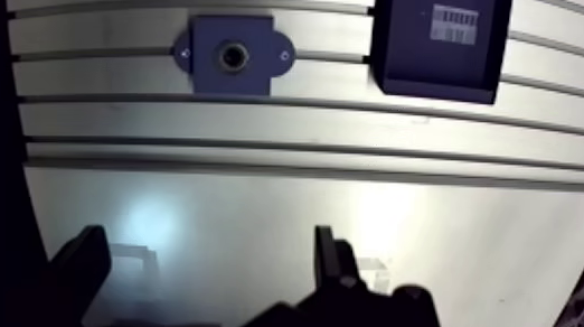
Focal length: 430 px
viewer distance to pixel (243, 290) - 53.5 cm
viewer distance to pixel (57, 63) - 40.8 cm
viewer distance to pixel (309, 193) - 47.4 cm
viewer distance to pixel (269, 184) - 46.7 cm
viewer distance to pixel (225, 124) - 44.8 cm
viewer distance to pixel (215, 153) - 46.3 cm
